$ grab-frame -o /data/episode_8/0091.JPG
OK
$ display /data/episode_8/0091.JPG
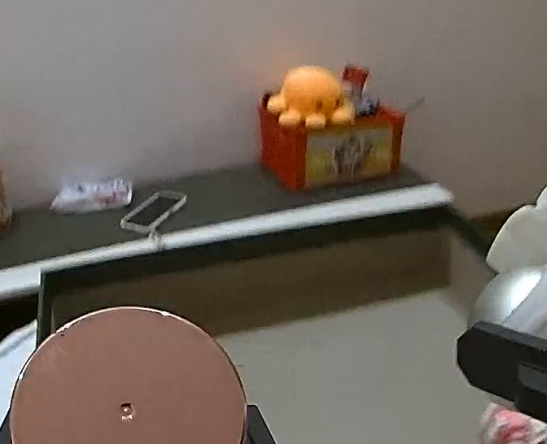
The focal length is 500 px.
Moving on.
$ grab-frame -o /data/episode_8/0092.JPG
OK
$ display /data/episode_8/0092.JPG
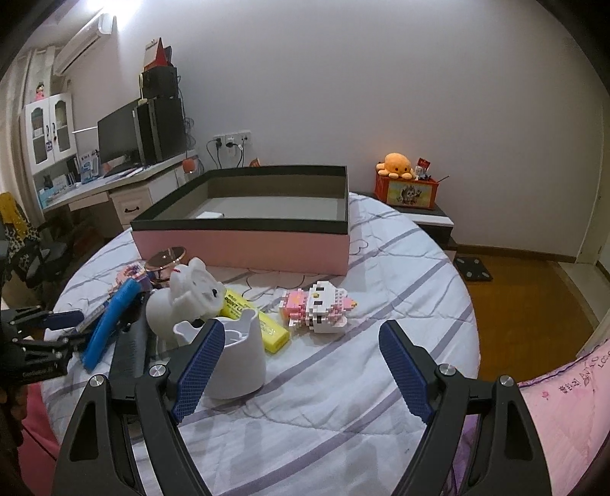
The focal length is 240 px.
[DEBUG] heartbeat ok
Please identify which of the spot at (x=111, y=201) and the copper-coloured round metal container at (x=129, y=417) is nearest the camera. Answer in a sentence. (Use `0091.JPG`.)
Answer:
Of the copper-coloured round metal container at (x=129, y=417) and the spot at (x=111, y=201), the one nearer the lens is the copper-coloured round metal container at (x=129, y=417).
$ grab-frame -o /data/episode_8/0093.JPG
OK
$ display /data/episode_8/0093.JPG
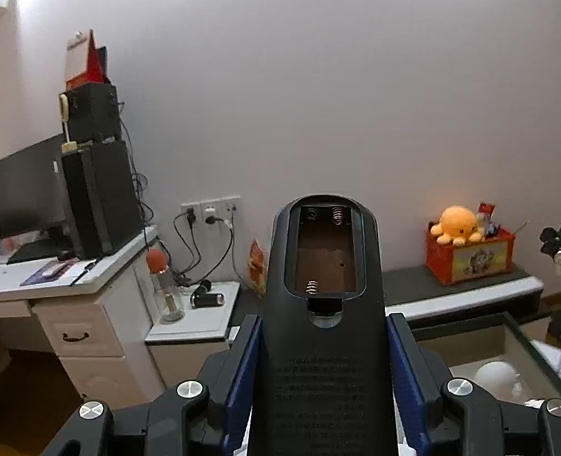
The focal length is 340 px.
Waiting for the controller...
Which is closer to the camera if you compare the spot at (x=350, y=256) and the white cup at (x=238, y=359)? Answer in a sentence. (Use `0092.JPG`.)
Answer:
Looking at the spot at (x=350, y=256) and the white cup at (x=238, y=359), the camera sits closer to the white cup at (x=238, y=359).
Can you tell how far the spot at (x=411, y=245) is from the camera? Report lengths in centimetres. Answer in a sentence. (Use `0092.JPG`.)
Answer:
Looking through the camera, the spot at (x=411, y=245) is about 27 cm away.
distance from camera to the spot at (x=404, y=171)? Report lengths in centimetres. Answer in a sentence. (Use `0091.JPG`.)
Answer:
The range from the camera to the spot at (x=404, y=171) is 132 cm.
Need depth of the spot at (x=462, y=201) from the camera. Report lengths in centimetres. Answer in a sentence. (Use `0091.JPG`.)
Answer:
The spot at (x=462, y=201) is at a depth of 179 cm.
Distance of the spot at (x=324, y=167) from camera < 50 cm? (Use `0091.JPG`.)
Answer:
No
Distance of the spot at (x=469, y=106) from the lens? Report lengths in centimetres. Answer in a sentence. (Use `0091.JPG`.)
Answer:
Relative to the camera, the spot at (x=469, y=106) sits at a depth of 161 cm.
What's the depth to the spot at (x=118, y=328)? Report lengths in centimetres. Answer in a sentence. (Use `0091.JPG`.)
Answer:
Along the camera's viewing axis, the spot at (x=118, y=328) is 9 cm out.
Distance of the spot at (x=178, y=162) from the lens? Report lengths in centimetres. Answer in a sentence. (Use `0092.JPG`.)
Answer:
The distance between the lens and the spot at (x=178, y=162) is 111 cm.
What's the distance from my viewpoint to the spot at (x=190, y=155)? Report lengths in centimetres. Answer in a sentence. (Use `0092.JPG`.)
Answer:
The depth of the spot at (x=190, y=155) is 122 cm.
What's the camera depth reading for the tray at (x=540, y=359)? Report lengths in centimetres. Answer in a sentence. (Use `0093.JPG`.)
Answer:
The tray at (x=540, y=359) sits 29 cm from the camera.
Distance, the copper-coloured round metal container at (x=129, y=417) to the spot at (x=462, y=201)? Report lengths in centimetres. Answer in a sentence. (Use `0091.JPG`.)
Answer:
The direct distance between the copper-coloured round metal container at (x=129, y=417) and the spot at (x=462, y=201) works out to 186 cm.
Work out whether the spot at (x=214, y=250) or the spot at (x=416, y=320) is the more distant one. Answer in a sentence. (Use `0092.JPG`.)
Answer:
When the spot at (x=214, y=250) and the spot at (x=416, y=320) are compared by camera distance, the farther is the spot at (x=214, y=250).
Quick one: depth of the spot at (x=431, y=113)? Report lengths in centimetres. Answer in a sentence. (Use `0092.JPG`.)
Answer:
The camera sees the spot at (x=431, y=113) at a depth of 100 cm.
